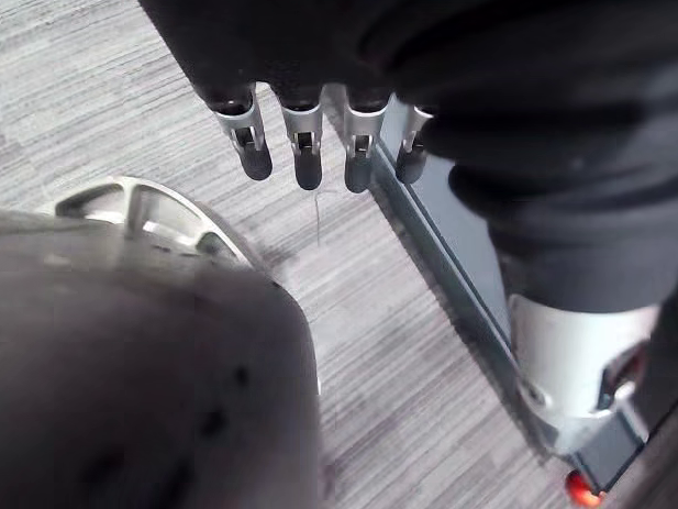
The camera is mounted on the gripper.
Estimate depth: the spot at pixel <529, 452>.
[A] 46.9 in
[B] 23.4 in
B

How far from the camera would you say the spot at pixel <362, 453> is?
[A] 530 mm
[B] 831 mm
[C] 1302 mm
A

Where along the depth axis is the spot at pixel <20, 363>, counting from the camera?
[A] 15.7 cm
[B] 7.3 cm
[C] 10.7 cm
C

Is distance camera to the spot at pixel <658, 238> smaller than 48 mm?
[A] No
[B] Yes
A

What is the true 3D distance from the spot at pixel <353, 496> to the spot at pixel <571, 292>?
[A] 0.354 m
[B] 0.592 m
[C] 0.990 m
B

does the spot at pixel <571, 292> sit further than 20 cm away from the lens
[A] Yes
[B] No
B

